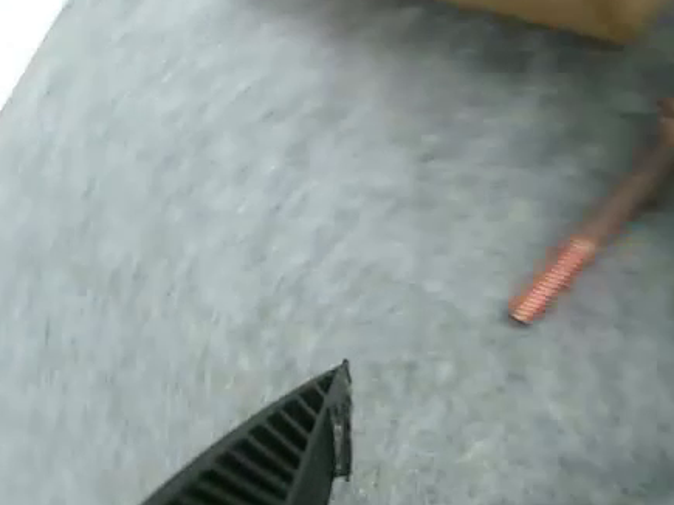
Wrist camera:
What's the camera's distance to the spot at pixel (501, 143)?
approximately 22.5cm
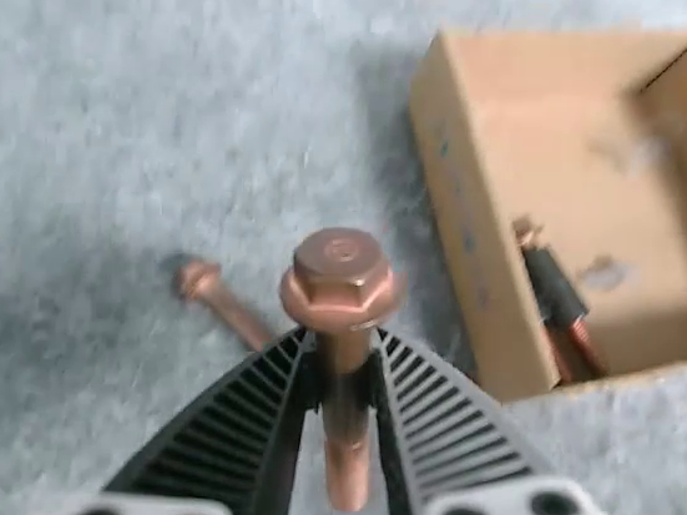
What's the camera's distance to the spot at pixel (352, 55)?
approximately 30.5cm
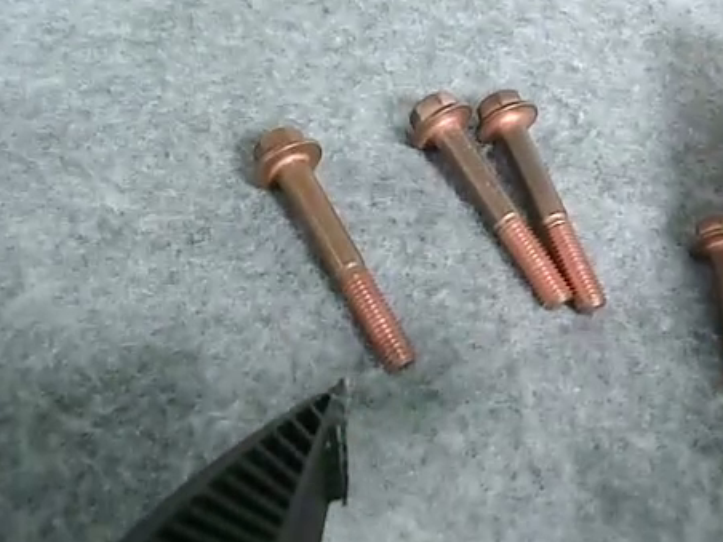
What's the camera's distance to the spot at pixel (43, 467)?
approximately 16.8cm
